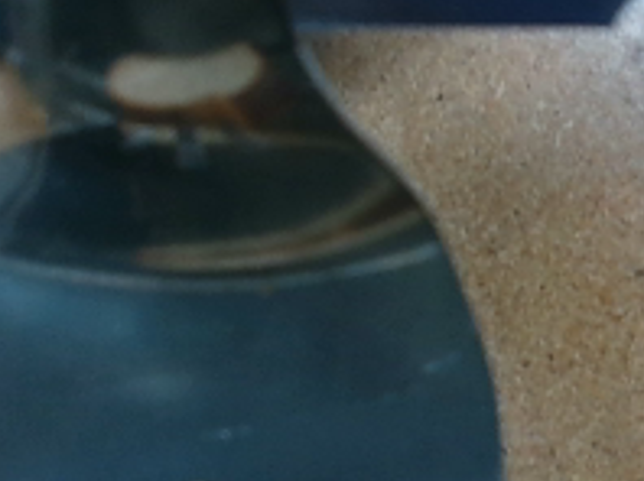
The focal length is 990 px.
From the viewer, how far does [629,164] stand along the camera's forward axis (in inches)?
8.55

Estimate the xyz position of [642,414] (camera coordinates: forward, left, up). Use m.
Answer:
(0.216, -0.070, -0.038)

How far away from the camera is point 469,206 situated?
0.22m

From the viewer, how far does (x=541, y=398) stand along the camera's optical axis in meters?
0.22

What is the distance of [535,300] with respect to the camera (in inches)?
8.66

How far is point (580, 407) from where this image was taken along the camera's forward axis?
21.8cm

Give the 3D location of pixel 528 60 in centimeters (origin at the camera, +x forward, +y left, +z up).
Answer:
(22.1, -4.7, 4.1)

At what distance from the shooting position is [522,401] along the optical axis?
22.0cm

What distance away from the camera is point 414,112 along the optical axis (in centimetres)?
22.5

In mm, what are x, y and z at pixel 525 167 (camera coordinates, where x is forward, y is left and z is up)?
(221, -46, 16)

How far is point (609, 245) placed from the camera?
0.22 meters

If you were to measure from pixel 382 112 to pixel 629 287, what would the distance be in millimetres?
68

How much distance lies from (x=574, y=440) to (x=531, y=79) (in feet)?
0.27

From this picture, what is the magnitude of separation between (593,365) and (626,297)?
1.7cm

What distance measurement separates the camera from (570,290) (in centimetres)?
21.9
